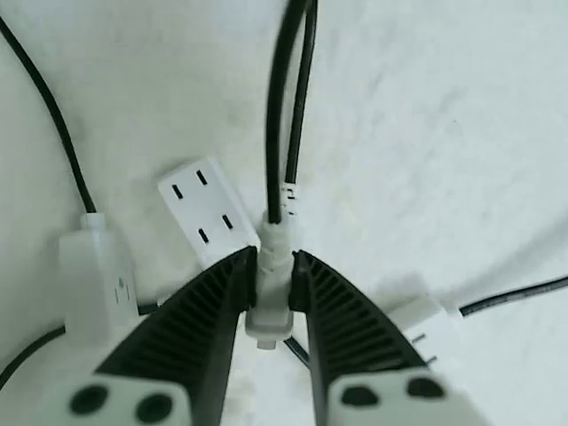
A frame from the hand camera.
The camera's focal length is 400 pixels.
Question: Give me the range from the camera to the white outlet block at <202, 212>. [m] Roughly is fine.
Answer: 0.20 metres.

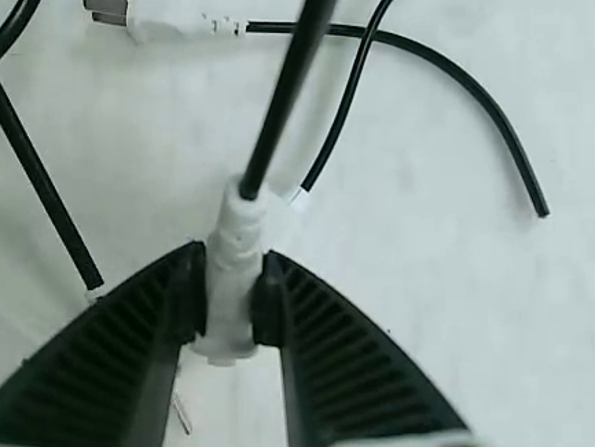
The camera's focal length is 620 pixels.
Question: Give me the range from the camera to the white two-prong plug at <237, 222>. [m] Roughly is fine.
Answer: 0.12 metres.

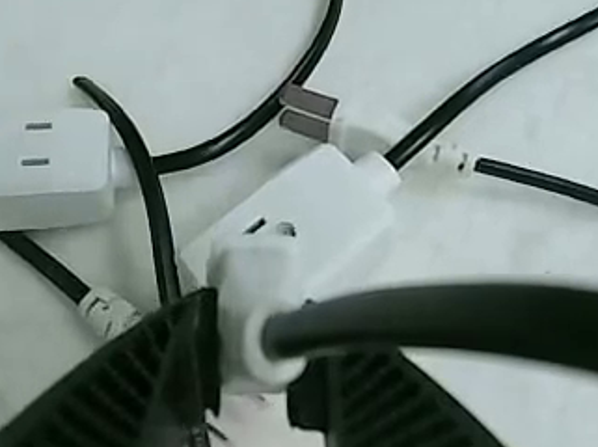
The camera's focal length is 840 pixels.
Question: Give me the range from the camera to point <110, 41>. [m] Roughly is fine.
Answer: 0.26 metres.

